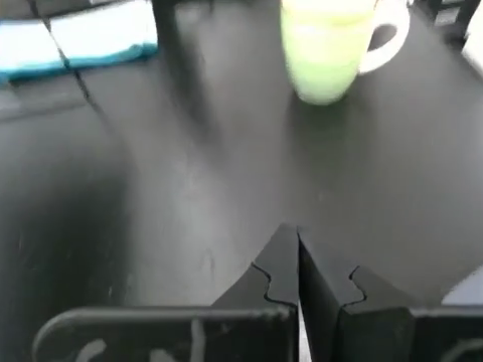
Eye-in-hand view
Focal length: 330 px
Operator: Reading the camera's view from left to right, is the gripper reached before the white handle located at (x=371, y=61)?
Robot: yes
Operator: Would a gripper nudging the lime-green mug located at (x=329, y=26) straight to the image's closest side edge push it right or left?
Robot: right
